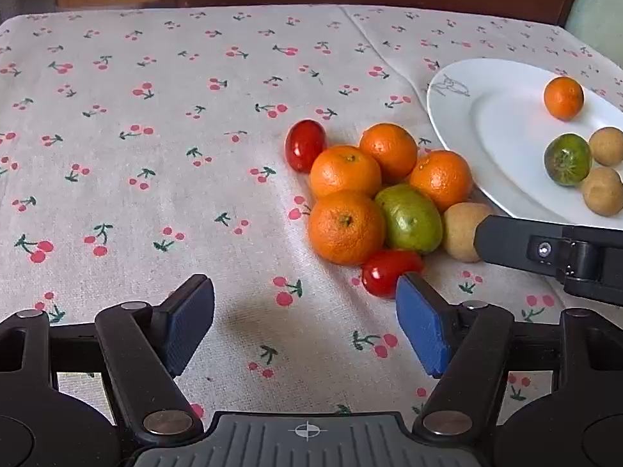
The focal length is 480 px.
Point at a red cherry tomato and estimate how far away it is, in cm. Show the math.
Position in the image: (306, 140)
Edge pixels: (289, 165), (317, 123)
Apparent size = √((317 − 289)² + (165 − 123)²) = 50 px
Actual size ≈ 2.6 cm
Distance = focal length × actual size / apparent size = 480 × 2.6 / 50 = 25.0 cm
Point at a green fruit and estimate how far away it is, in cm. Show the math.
Position in the image: (412, 221)
Edge pixels: (401, 184), (419, 252)
Apparent size = √((419 − 401)² + (252 − 184)²) = 70 px
Actual size ≈ 3.0 cm
Distance = focal length × actual size / apparent size = 480 × 3.0 / 70 = 20.6 cm
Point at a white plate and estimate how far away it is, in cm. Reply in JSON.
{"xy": [487, 111], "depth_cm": 29.8}
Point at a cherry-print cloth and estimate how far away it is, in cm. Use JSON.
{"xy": [103, 160], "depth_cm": 21.9}
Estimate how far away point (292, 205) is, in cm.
21.7
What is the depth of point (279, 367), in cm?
15.7
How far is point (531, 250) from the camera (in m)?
0.15
